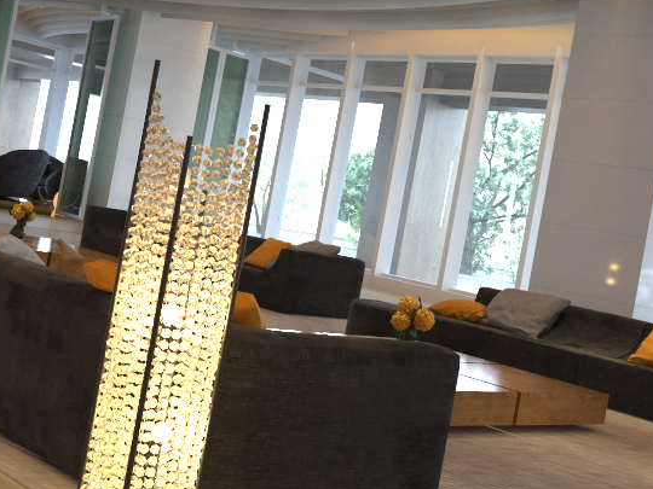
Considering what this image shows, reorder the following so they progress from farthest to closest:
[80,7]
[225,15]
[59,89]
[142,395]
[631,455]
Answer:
[59,89], [80,7], [225,15], [631,455], [142,395]

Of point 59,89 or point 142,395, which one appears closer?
point 142,395

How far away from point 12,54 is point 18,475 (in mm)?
21515

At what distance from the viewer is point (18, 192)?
1968cm

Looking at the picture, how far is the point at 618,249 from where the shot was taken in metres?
9.68

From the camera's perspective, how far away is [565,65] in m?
13.6

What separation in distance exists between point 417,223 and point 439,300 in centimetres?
135

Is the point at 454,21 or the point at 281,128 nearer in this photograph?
the point at 454,21

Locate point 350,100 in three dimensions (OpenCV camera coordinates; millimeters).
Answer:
(376, -2246, 16768)

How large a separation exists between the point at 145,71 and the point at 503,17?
6681 mm

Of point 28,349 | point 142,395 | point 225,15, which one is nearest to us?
point 142,395

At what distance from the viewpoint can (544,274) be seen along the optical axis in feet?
33.8

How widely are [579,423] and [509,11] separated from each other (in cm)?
735

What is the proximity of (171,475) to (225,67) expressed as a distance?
54.3ft

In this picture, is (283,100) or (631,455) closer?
(631,455)

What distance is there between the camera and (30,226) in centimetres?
1642

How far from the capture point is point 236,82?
1855 centimetres

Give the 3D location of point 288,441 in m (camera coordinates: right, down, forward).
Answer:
(-0.10, 0.54, 3.00)

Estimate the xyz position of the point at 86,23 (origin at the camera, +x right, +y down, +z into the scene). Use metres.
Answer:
(-4.37, -4.07, 20.28)

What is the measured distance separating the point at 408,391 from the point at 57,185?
18281 millimetres

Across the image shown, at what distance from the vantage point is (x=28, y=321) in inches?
144

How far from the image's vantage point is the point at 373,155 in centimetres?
1637

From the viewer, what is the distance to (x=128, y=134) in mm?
16856
